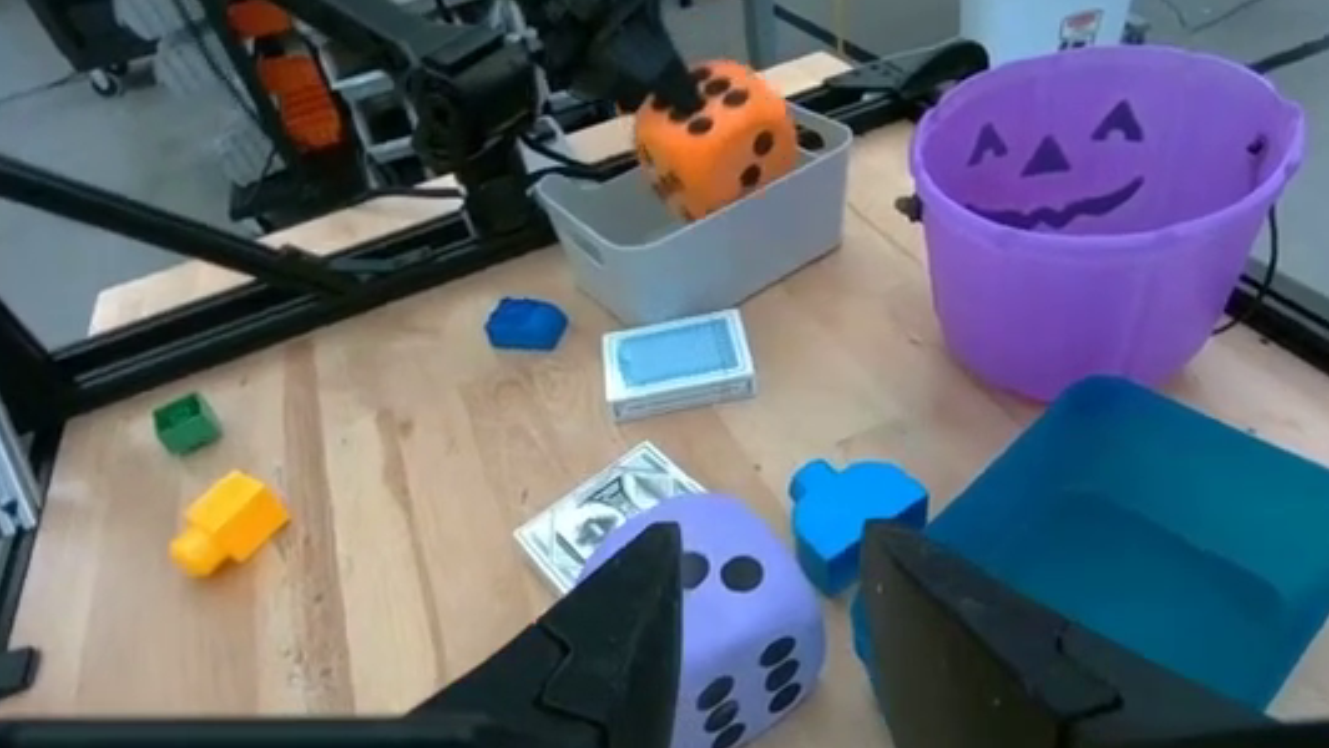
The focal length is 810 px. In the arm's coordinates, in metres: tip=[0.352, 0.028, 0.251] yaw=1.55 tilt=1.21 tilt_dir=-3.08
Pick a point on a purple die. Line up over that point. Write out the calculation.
Purple die: at (749, 619)
Going straight down, the gripper lands: below the image
Offset right in the image ≈ -0.025 m
Offset up in the image ≈ 0.102 m
Image right, in the arm's axes = (cos(yaw), sin(yaw)) = (cos(1.55), sin(1.55)) = (0.021, 1.000)
Image up, in the arm's axes = (-sin(yaw), cos(yaw)) = (-1.000, 0.021)
Move = offset right * image right + offset up * image up = -0.025 * (0.021, 1.000) + 0.102 * (-1.000, 0.021) = (-0.103, -0.023) m
New position = tip + move = (0.352, 0.028) + (-0.103, -0.023) = (0.249, 0.005) m
Length of the move = sqrt((-0.103)^2 + (-0.023)^2) = 0.106 m
Lined up already (within 0.02 m)? 0.106 >= 0.02, so no
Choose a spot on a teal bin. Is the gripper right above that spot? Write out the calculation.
Teal bin: at (1188, 537)
Going straight down, the gripper lands: below the image
Offset right in the image ≈ 0.175 m
Offset up in the image ≈ 0.175 m
Image right, in the arm's axes = (cos(yaw), sin(yaw)) = (cos(1.55), sin(1.55)) = (0.021, 1.000)
Image up, in the arm's axes = (-sin(yaw), cos(yaw)) = (-1.000, 0.021)
Move = offset right * image right + offset up * image up = 0.175 * (0.021, 1.000) + 0.175 * (-1.000, 0.021) = (-0.171, 0.179) m
New position = tip + move = (0.352, 0.028) + (-0.171, 0.179) = (0.181, 0.207) m
Length of the move = sqrt((-0.171)^2 + 0.179^2) = 0.248 m
Lined up (within 0.02 m)? 0.248 >= 0.02, so no
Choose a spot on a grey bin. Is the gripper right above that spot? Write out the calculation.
Grey bin: at (662, 268)
Going straight down, the gripper lands: below the image
Offset right in the image ≈ -0.068 m
Offset up in the image ≈ 0.368 m
Image right, in the arm's axes = (cos(yaw), sin(yaw)) = (cos(1.55), sin(1.55)) = (0.021, 1.000)
Image up, in the arm's axes = (-sin(yaw), cos(yaw)) = (-1.000, 0.021)
Move = offset right * image right + offset up * image up = -0.068 * (0.021, 1.000) + 0.368 * (-1.000, 0.021) = (-0.369, -0.060) m
New position = tip + move = (0.352, 0.028) + (-0.369, -0.060) = (-0.017, -0.032) m
Length of the move = sqrt((-0.369)^2 + (-0.060)^2) = 0.374 m
Lined up (within 0.02 m)? 0.374 >= 0.02, so no
